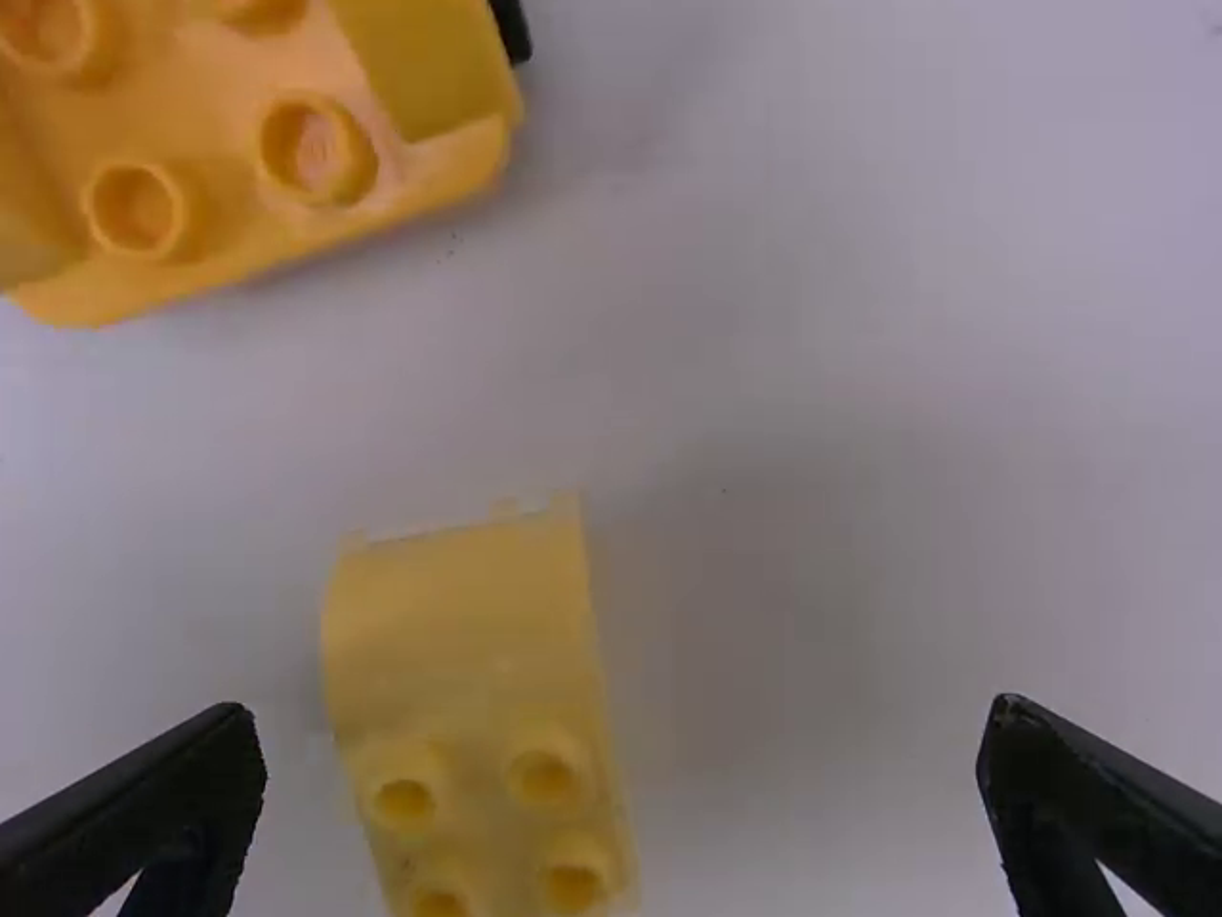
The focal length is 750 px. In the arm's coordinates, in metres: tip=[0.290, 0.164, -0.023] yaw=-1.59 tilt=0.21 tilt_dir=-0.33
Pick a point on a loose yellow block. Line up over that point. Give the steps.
Loose yellow block: pixel (468, 660)
Where the gripper would land: (618, 742)
Offset right in the image ~ -0.017 m
Offset up in the image ~ 0.016 m
Image right, in the arm's axes = (cos(yaw), sin(yaw)) = (cos(-1.59), sin(-1.59)) = (-0.019, -1.000)
Image up, in the arm's axes = (-sin(yaw), cos(yaw)) = (1.000, -0.019)
Move = offset right * image right + offset up * image up = -0.017 * (-0.019, -1.000) + 0.016 * (1.000, -0.019) = (0.016, 0.017) m
New position = tip + move = (0.290, 0.164) + (0.016, 0.017) = (0.306, 0.181) m
Distance to move = sqrt(0.016**2 + 0.017**2) = 0.023 m
Lined up already (within 0.02 m)? 0.023 >= 0.02, so no
